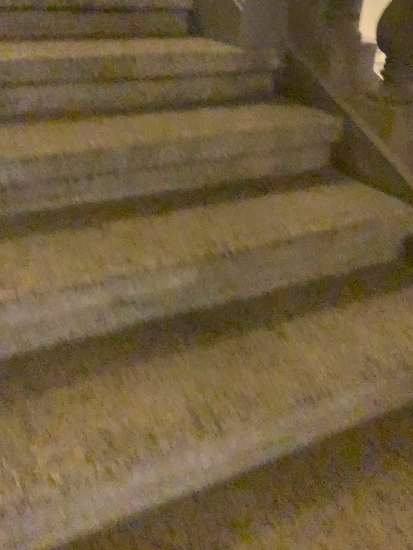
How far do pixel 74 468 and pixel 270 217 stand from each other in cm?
74

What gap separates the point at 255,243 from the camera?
55.1 inches

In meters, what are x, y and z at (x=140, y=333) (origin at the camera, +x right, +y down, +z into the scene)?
(-0.14, 0.12, 1.29)

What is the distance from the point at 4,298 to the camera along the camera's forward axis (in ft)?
3.74

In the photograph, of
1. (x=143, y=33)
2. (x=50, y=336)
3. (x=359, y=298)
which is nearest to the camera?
(x=50, y=336)

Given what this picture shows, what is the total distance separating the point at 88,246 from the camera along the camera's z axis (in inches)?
50.3

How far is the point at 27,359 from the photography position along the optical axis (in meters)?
1.13

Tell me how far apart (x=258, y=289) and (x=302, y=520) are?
54 centimetres

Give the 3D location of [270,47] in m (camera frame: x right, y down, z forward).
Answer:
(0.20, -0.73, 1.95)

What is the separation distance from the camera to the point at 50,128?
1.45 m

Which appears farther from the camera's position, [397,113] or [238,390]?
[397,113]

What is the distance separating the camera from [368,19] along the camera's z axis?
66.3 inches

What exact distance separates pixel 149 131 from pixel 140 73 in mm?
340

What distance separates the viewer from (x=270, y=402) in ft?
3.82

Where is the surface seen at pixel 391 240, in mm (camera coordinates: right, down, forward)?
(483, -90, 1631)

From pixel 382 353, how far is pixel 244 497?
0.43 meters

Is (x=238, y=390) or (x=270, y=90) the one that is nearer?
(x=238, y=390)

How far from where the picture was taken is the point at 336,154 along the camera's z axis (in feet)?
5.85

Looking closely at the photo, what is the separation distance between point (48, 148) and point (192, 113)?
0.41 metres

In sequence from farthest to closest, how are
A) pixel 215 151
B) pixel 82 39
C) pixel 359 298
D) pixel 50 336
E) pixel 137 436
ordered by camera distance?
pixel 82 39, pixel 215 151, pixel 359 298, pixel 50 336, pixel 137 436

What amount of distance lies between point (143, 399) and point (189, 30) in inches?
58.4

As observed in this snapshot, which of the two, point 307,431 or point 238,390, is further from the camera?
point 307,431

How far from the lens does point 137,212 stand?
4.85 ft
